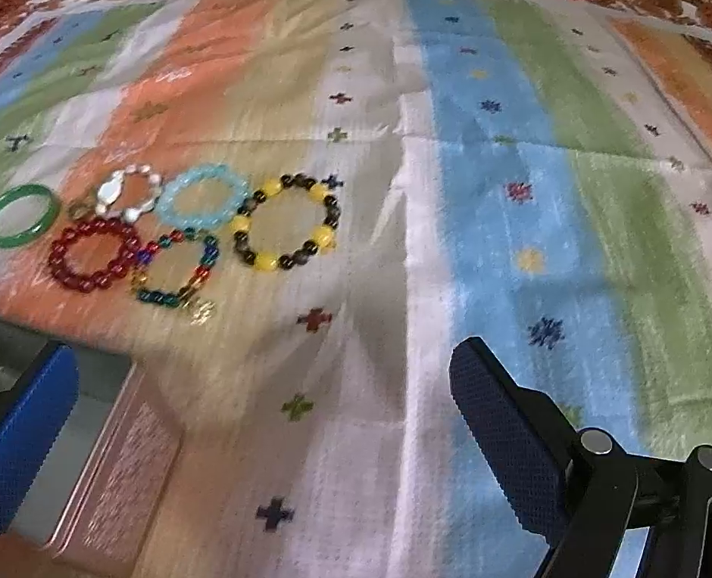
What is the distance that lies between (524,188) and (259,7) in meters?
0.452

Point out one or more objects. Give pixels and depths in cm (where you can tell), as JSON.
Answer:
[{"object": "white bead bracelet", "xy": [130, 191]}, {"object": "open metal tin", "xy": [101, 463], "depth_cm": 14.3}, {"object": "green bangle", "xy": [20, 215]}, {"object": "striped cloth", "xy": [501, 195], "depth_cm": 32.5}]

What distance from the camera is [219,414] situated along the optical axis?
225 millimetres

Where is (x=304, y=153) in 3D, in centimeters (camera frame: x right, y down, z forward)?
(-3.9, -10.5, 35.0)

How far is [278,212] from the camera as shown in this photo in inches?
12.32

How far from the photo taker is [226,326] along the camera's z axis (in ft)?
0.849

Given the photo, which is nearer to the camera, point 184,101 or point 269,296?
point 269,296

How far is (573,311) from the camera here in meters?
0.268

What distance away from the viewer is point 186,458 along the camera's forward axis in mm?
209

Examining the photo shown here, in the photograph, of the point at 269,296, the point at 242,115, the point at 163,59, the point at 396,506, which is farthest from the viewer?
the point at 163,59

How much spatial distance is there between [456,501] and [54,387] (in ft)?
0.582

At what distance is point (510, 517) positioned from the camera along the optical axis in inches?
7.57

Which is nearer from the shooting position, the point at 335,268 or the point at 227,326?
the point at 227,326

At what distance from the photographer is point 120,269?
27.3 centimetres

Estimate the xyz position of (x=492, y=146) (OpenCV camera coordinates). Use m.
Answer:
(0.114, -0.111, 0.356)

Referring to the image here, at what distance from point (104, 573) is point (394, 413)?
151 millimetres

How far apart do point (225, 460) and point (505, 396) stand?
0.521 feet

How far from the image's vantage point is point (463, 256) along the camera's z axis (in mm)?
292
